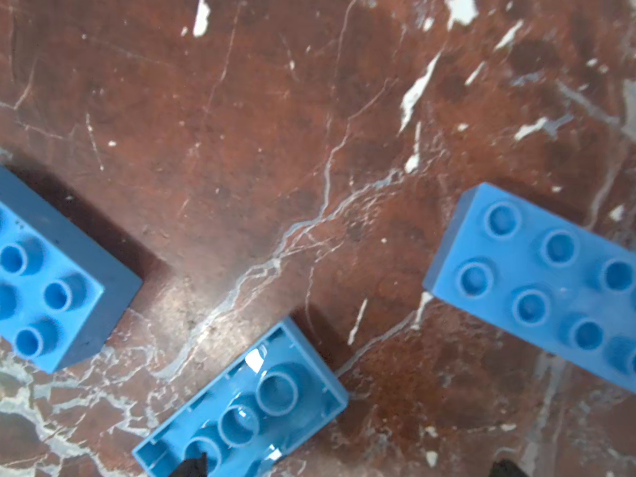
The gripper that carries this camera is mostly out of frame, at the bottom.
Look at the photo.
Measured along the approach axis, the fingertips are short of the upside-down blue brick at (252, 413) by 2.1 centimeters.
